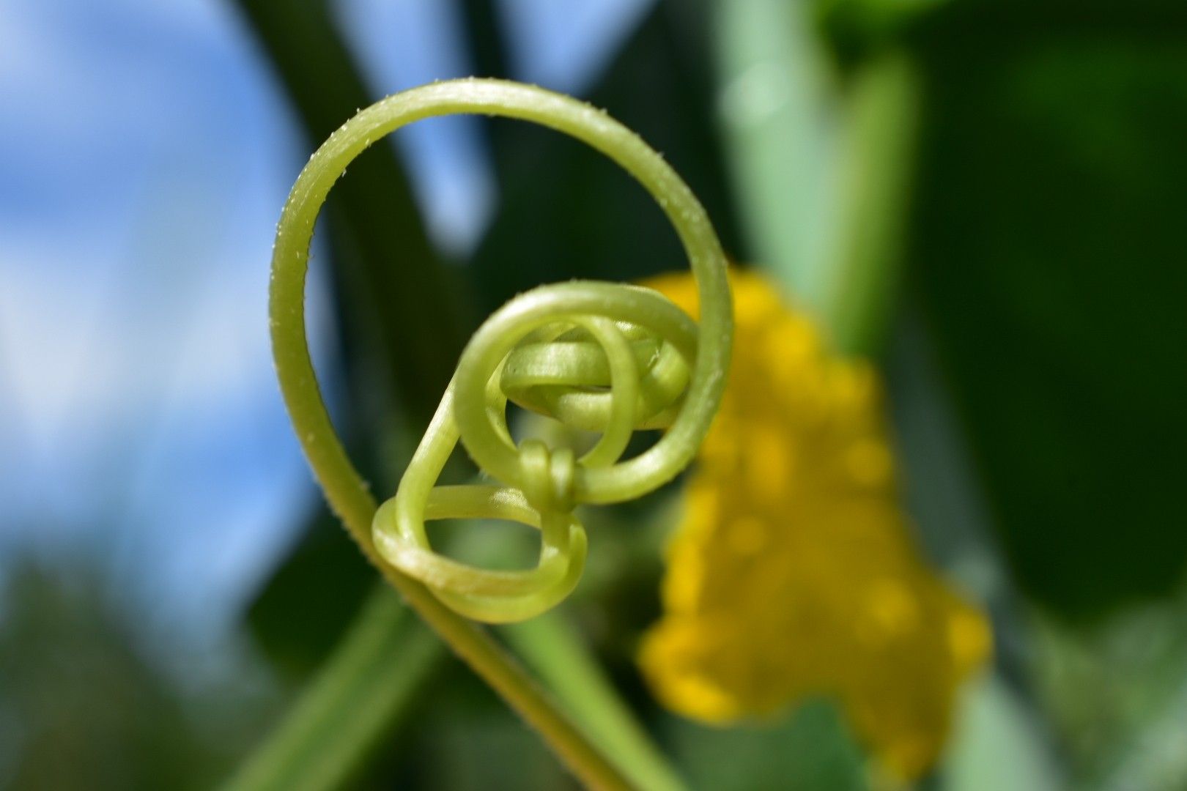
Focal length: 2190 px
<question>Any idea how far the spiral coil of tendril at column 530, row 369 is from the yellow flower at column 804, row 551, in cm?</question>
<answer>5.4</answer>
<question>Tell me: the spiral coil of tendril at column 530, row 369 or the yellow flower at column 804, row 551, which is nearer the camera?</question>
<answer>spiral coil of tendril</answer>
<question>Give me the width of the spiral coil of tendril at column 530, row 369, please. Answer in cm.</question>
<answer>2.0</answer>
